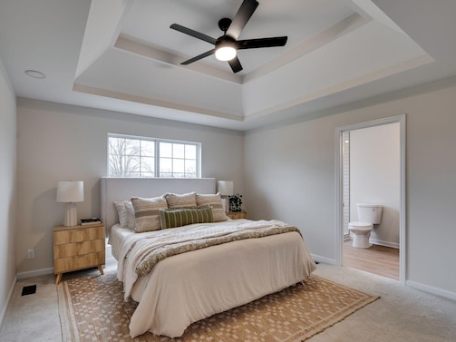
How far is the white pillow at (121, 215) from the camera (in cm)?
357.4
